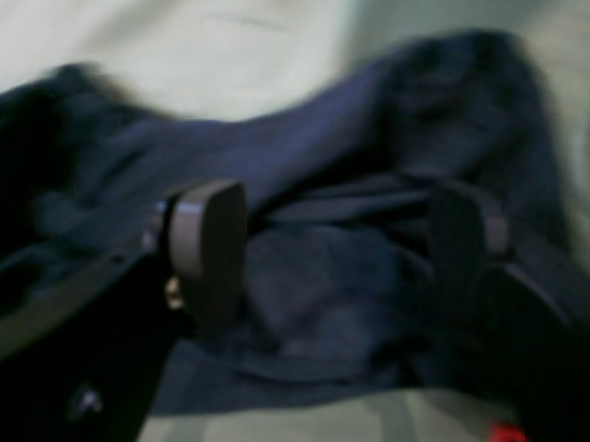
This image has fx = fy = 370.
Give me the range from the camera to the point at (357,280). 155 mm.
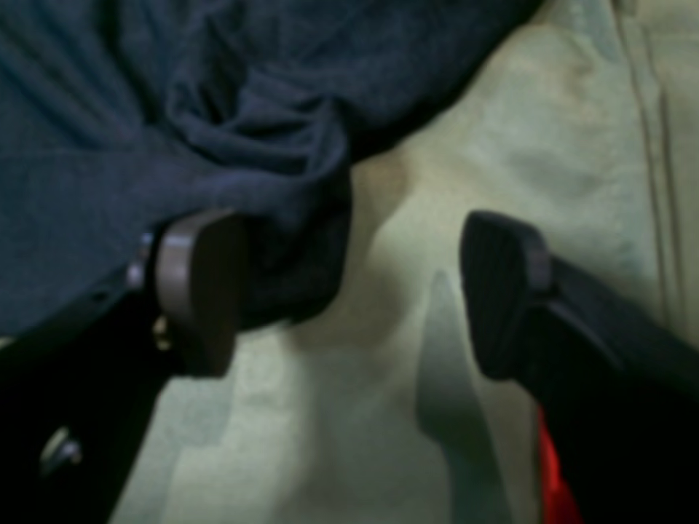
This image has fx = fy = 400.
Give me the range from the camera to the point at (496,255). 84 mm.
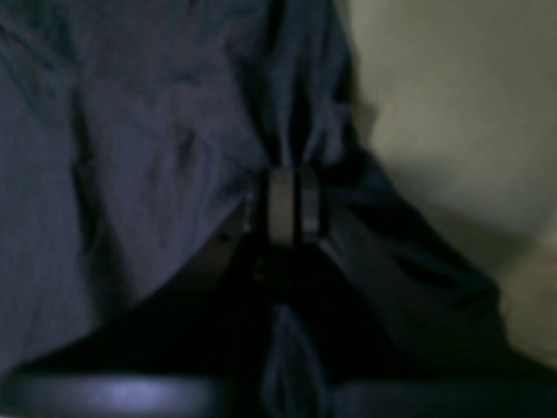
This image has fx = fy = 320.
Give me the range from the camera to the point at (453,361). 47 mm.
